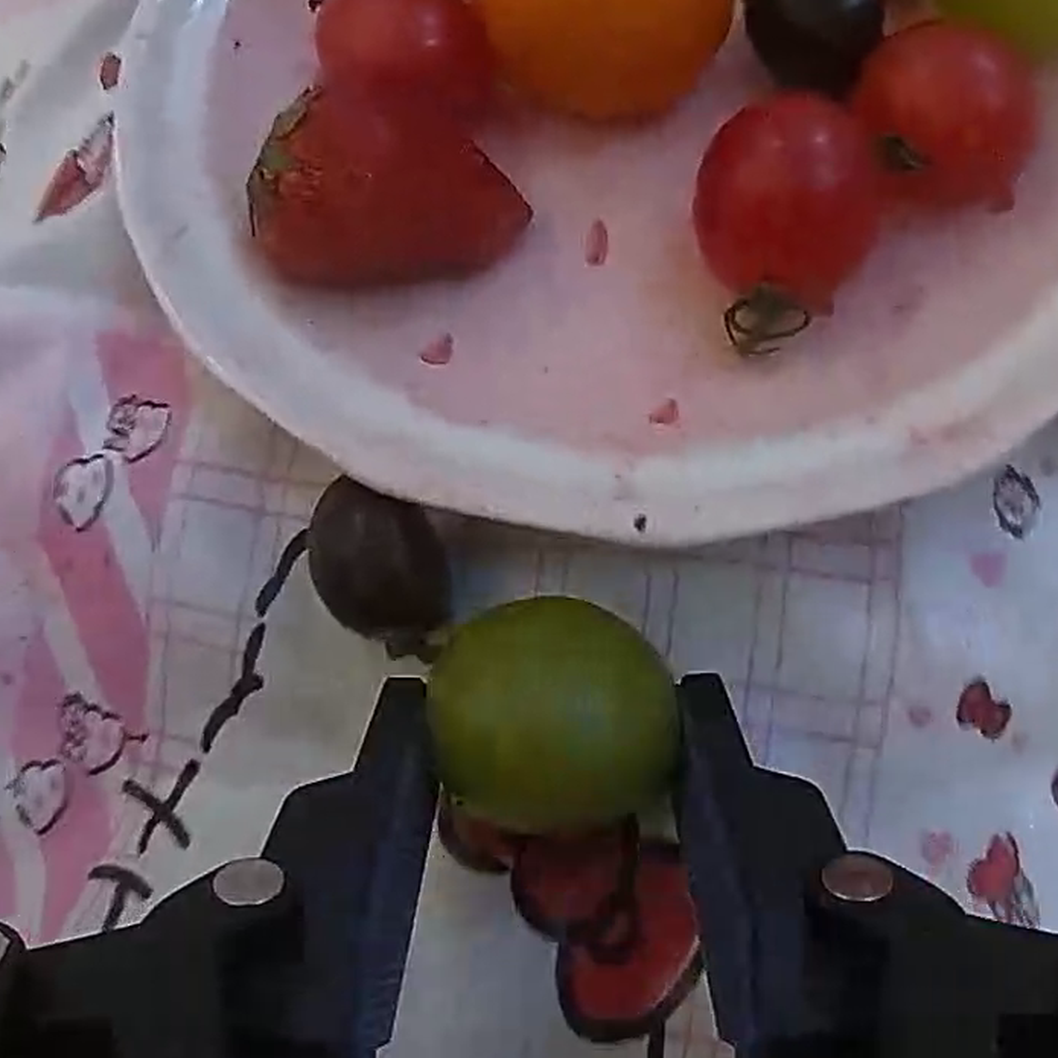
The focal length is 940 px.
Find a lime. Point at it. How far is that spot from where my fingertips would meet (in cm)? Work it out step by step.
Where the fingertips would meet: at (560, 726), depth ≈ 12.9 cm
Lime: at (553, 702), depth ≈ 10.7 cm
Ahead = object depth - fingertip depth = 10.7 - 12.9 = -2.2 cm
Right of the fingertips ≈ -0.1 cm
Down from the fingertips ≈ -0.9 cm
Distance = sqrt(ahead^2 + right^2 + down^2) = sqrt((-2.2)^2 + (-0.1)^2 + (-0.9)^2) = 2.4 cm
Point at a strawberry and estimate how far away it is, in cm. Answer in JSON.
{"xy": [366, 194], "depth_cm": 13.7}
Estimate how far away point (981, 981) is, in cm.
6.2
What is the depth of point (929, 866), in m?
0.12
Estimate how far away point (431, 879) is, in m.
0.13
